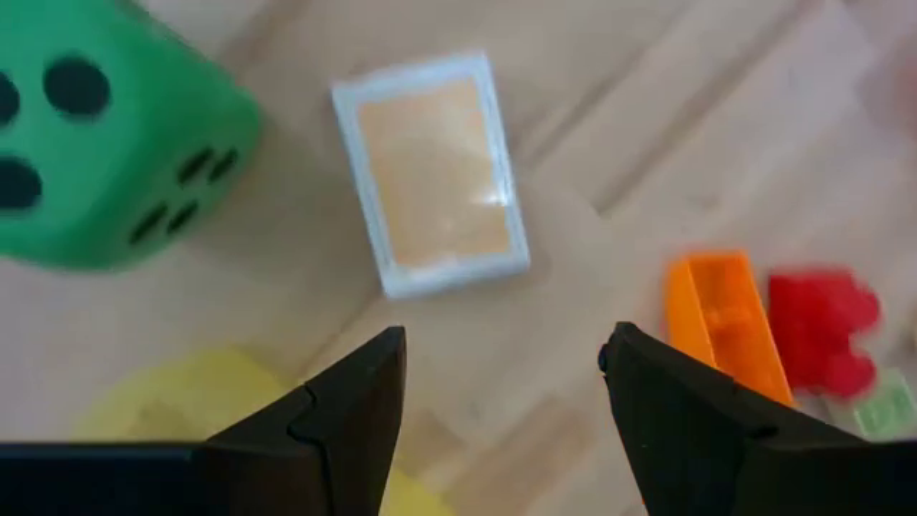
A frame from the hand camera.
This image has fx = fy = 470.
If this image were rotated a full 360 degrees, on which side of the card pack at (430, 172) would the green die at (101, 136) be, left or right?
left
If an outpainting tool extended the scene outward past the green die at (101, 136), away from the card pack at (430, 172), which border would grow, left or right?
left
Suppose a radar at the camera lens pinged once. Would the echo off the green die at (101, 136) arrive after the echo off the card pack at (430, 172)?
no
